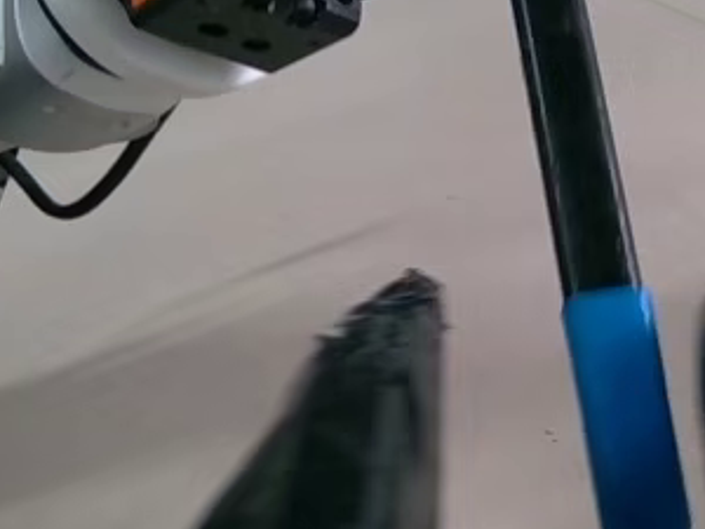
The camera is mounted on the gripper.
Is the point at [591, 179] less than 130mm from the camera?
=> yes
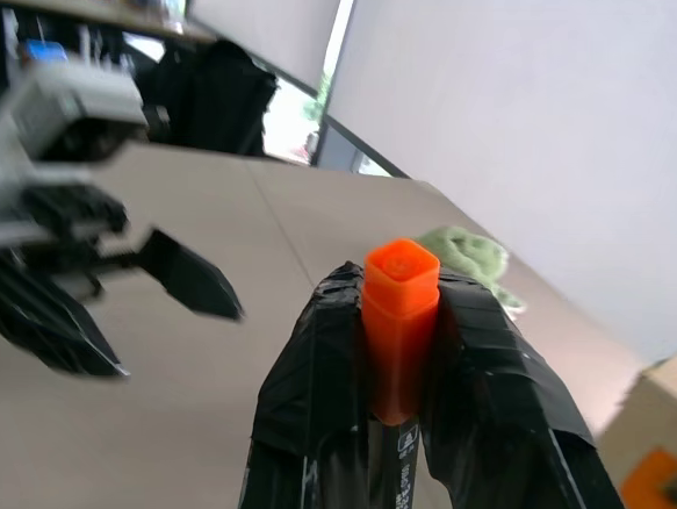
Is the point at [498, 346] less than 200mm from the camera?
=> yes
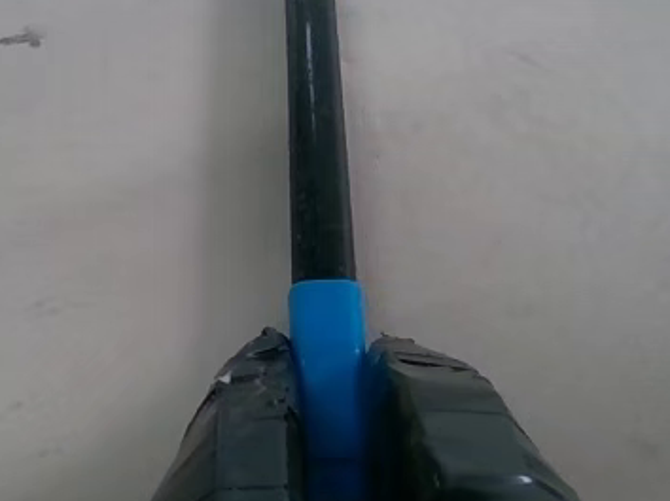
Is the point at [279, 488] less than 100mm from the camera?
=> yes
